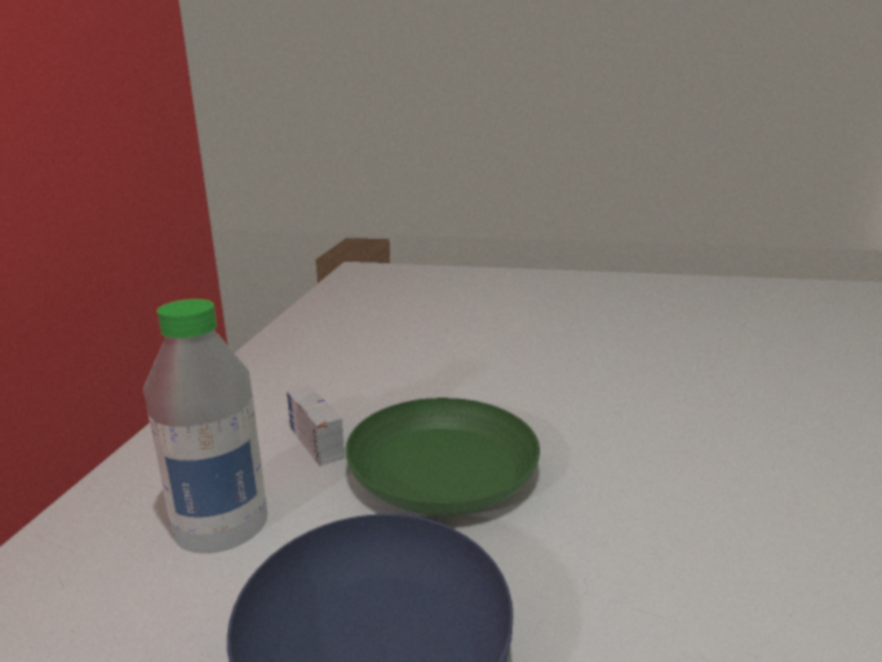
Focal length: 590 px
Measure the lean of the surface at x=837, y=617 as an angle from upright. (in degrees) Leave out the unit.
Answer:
90
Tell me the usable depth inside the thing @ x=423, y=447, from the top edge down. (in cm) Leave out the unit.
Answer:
2.1
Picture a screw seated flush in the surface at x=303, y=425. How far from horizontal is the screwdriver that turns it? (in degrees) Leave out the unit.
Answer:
1
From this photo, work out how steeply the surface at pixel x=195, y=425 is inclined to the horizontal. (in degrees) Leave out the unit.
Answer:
89
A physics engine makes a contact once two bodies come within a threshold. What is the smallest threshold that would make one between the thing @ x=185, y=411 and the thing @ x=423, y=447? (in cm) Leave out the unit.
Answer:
5.7
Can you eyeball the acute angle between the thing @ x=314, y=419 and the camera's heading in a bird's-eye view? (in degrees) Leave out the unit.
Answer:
32
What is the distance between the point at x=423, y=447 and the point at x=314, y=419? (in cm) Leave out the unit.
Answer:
8.9
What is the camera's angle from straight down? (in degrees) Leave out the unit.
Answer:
69
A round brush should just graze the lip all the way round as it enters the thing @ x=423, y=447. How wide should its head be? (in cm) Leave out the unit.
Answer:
13.9
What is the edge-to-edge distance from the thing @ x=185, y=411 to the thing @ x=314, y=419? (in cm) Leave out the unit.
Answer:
5.3
